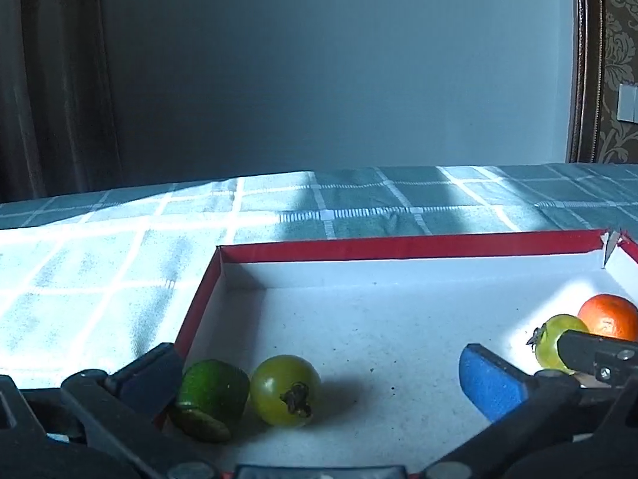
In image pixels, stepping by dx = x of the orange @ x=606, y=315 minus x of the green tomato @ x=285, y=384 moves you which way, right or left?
right
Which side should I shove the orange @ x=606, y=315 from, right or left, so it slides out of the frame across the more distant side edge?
right
